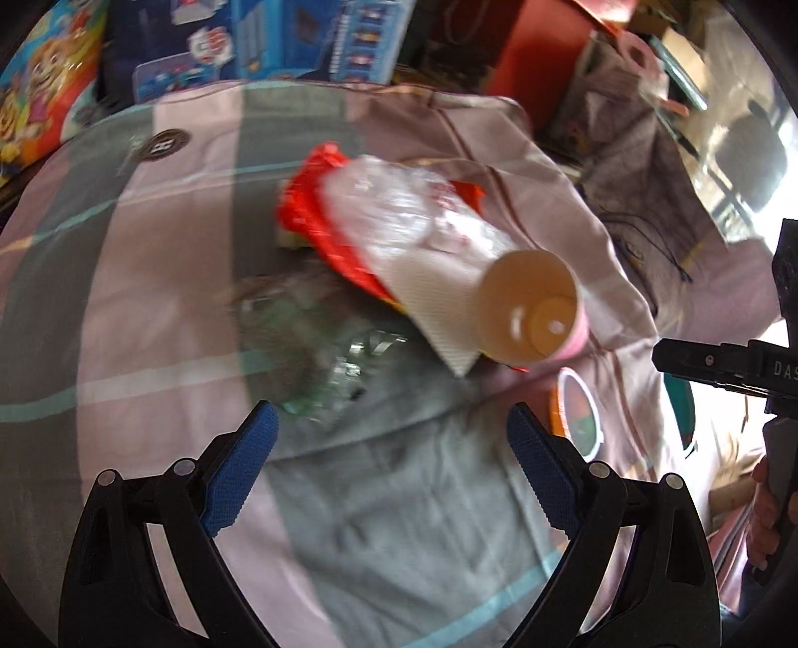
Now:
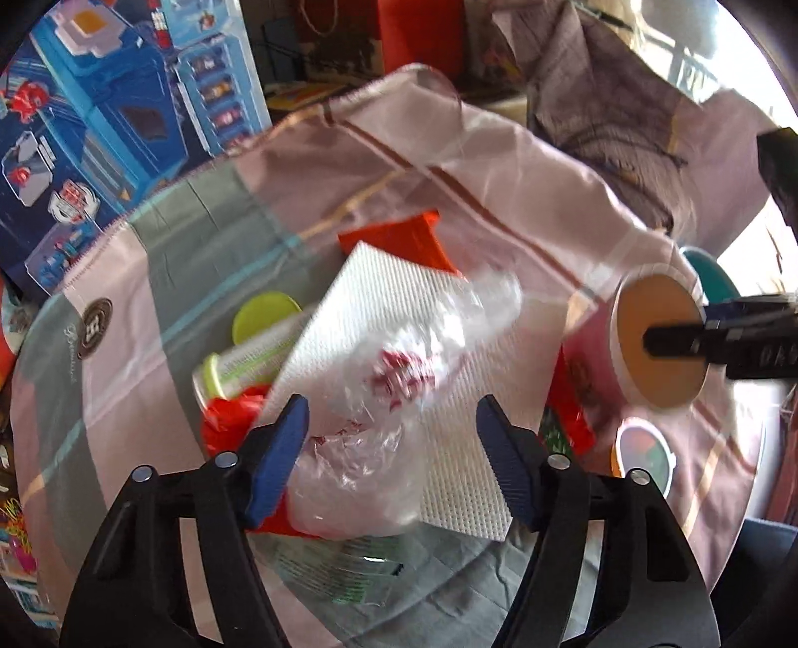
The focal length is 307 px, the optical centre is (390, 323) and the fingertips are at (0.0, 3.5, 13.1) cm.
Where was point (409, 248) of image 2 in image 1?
[458, 194]
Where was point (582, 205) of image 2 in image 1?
[586, 242]
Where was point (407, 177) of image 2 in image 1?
[470, 164]
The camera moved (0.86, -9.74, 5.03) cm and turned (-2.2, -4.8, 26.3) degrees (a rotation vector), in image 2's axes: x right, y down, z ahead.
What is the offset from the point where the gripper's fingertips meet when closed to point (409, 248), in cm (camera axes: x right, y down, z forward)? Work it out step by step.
Match in image 1: (458, 194)
Lens distortion: too large to triangulate
Estimated depth ≈ 20.0 cm
Right of the camera = (x − centre x) × depth / focal length = (409 − 390) × 20.0 / 307 = 1.2 cm
Down from the camera = (y − centre y) × depth / focal length = (248 − 323) × 20.0 / 307 = -4.9 cm
From the fingertips = (right, down, depth) − fingertips = (1.2, -4.9, 20.0) − (0.0, 3.5, 13.1) = (1.2, -8.4, 6.9) cm
If I closed now, would that point be between the fingertips? no
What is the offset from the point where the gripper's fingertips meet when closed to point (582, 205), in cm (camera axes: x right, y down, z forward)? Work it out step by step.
Match in image 1: (586, 242)
Lens distortion: too large to triangulate
Estimated depth ≈ 23.1 cm
Right of the camera ≈ 18.1 cm
Down from the camera ≈ -11.1 cm
From the fingertips = (right, down, depth) − fingertips = (18.1, -11.1, 23.1) − (0.0, 3.5, 13.1) = (18.1, -14.6, 10.0) cm
If I closed now, would that point be between the fingertips? no
